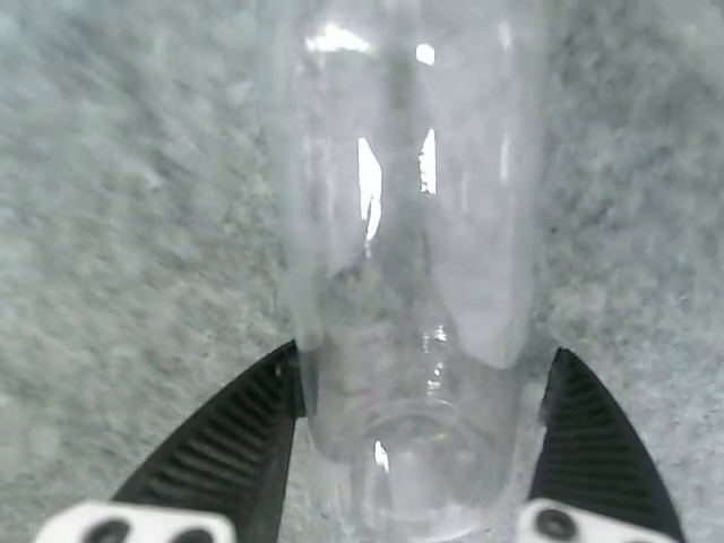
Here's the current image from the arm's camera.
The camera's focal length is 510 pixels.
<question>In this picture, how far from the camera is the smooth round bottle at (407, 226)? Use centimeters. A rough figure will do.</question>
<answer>That's 10 centimeters.</answer>
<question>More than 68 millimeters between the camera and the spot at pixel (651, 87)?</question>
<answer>yes</answer>
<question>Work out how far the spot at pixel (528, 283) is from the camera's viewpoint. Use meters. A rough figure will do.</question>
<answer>0.12 meters or so.</answer>
